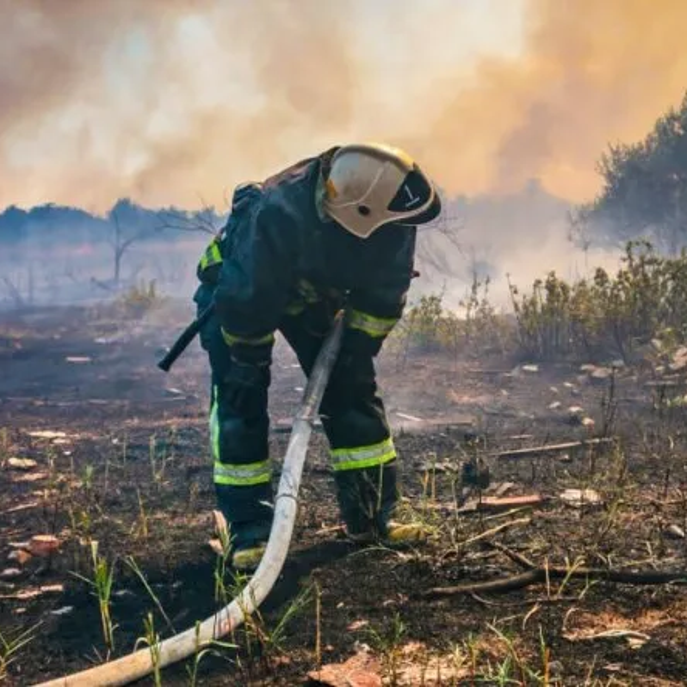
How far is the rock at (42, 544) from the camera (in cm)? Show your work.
Endpoints: (27, 545), (60, 544)
Physical size ~ 14.6 cm
Size in pixels = sqrt((60 - 27)**2 + (545 - 544)**2) = 33 px
Focal length ~ 740 px
Depth = focal length * physical size / size in pixels = 740 * 14.6 / 33 = 327.4 cm
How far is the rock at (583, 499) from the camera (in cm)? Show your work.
Endpoints: (558, 498), (602, 498)
Physical size ~ 19.7 cm
Size in pixels = 602 - 558 = 44 px
Depth = focal length * physical size / size in pixels = 740 * 19.7 / 44 = 331.3 cm
